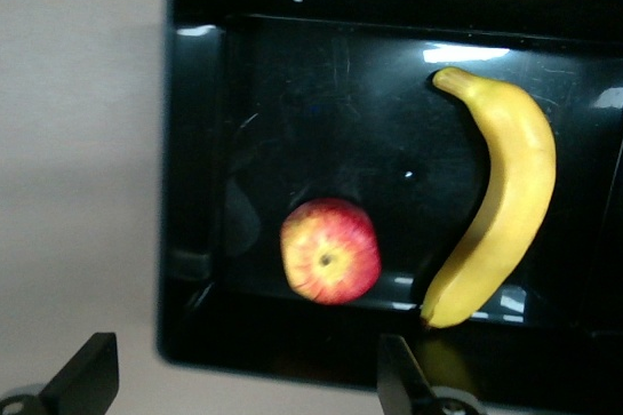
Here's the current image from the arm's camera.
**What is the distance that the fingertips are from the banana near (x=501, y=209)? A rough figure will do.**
22 centimeters

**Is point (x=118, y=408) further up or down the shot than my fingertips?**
down

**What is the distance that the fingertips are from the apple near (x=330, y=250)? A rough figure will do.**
14 centimeters

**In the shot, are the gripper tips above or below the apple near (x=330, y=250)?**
below

